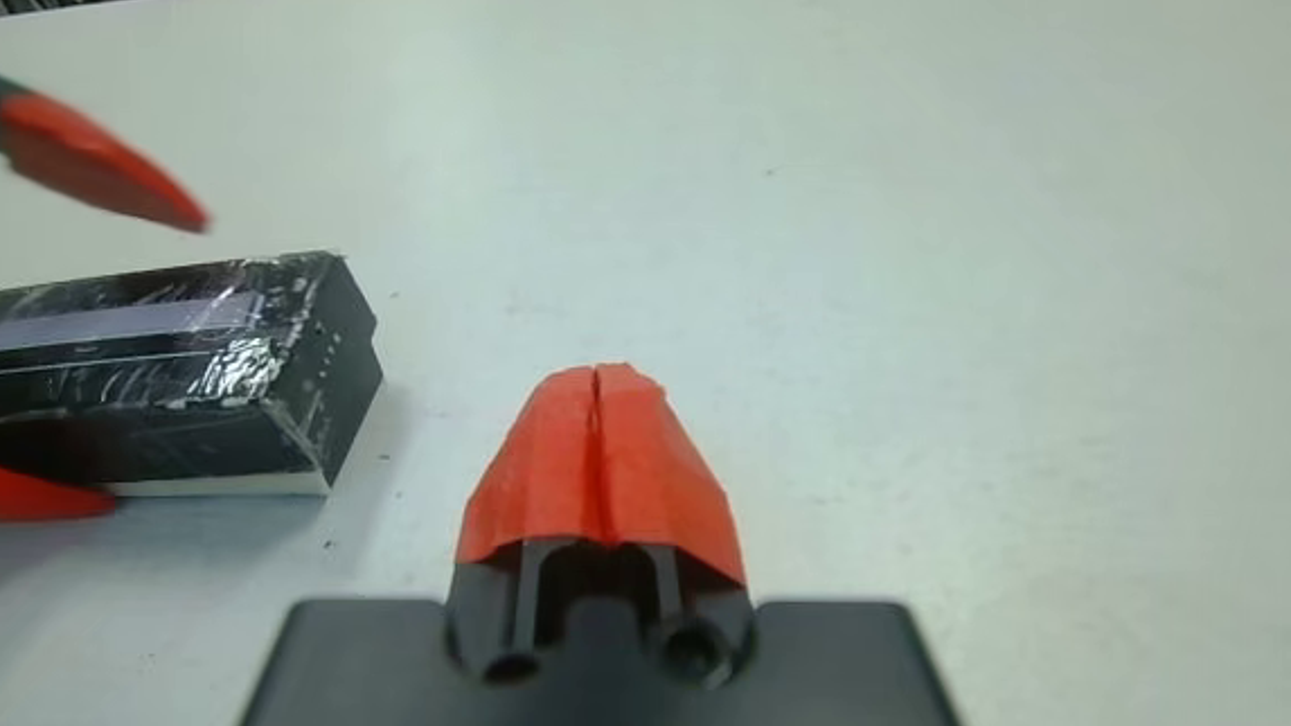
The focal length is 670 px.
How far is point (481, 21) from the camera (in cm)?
35.1
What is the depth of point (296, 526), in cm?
14.6
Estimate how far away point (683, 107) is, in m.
0.261
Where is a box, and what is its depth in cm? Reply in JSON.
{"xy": [167, 481], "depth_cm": 14.9}
